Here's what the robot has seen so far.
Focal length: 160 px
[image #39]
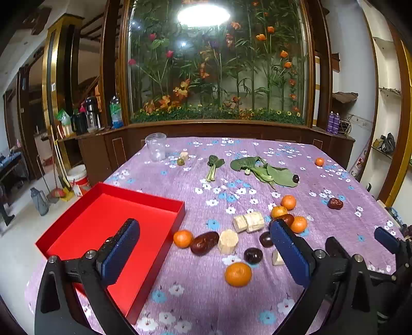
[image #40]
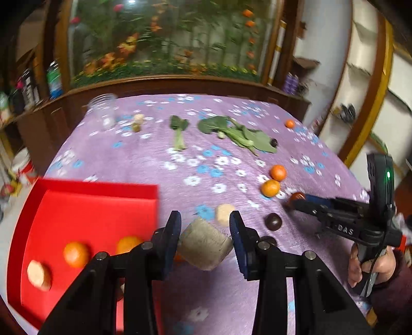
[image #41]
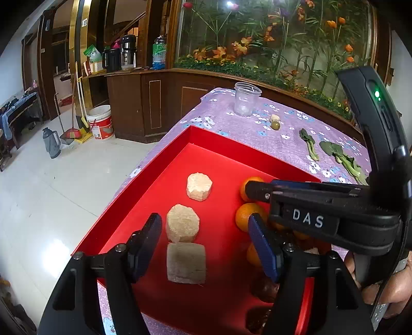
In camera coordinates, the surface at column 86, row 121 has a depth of fifty-five inches.
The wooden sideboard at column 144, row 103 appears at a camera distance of forty-nine inches.
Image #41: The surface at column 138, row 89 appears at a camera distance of forty-four inches.
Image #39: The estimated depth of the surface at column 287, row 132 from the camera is fifty-two inches.
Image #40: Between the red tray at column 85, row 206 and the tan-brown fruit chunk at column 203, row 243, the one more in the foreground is the tan-brown fruit chunk.
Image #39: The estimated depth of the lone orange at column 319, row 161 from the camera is nineteen inches.
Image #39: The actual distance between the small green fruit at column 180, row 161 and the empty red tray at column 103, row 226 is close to twelve inches.
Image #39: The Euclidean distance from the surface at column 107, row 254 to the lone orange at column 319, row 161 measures twenty-six inches.
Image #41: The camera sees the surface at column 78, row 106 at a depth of fifty-two inches.
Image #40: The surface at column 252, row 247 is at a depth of three inches.
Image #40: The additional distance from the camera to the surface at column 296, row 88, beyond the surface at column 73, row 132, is thirty-eight inches.
